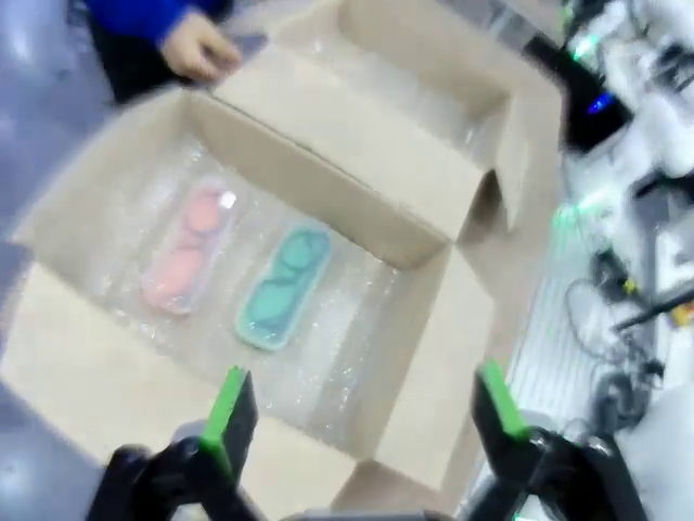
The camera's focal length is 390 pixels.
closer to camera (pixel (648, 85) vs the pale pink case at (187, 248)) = The pale pink case at (187, 248)
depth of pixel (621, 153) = 823 mm
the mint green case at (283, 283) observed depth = 430 mm
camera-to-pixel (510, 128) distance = 559 mm
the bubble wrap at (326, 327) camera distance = 455 mm
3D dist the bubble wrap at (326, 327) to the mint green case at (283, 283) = 74 mm
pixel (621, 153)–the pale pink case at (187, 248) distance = 1026 mm
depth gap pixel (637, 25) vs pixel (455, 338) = 1223 mm
